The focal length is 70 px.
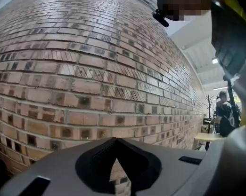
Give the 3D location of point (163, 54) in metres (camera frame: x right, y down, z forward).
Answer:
(0.401, -0.428, 0.600)

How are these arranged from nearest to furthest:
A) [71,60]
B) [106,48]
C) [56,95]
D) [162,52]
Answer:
1. [56,95]
2. [71,60]
3. [106,48]
4. [162,52]

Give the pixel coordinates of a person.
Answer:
(224, 117)

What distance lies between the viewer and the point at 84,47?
26.8cm

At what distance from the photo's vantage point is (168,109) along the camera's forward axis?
48.6cm

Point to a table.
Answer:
[209, 138]

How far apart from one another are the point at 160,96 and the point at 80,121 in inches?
18.87

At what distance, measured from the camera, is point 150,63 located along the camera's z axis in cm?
46.5

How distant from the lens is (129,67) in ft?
1.209

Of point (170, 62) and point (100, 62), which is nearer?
point (100, 62)

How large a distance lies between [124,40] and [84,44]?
0.249m

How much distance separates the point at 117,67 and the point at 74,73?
0.192 metres

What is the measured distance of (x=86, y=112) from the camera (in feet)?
0.797

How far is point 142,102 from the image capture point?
14.71 inches

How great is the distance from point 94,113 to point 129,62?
1.059ft

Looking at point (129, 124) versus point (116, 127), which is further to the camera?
point (129, 124)

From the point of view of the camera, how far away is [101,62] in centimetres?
29.9

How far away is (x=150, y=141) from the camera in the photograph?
0.368m

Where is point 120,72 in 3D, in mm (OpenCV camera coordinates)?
(-12, -124, 335)
